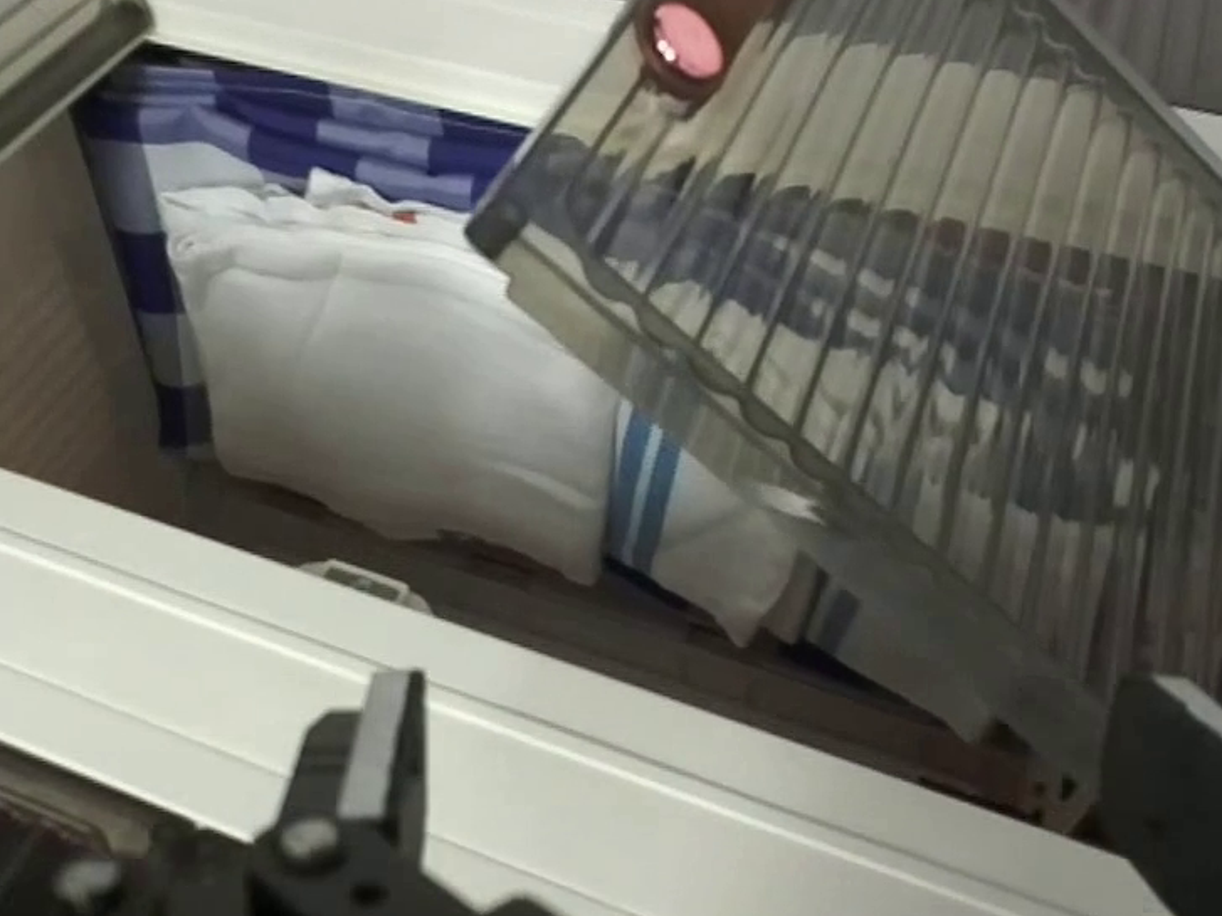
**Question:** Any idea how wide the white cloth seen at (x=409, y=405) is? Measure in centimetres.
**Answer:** 17.5 cm

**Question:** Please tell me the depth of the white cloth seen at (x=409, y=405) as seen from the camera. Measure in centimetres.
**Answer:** 49.5 cm

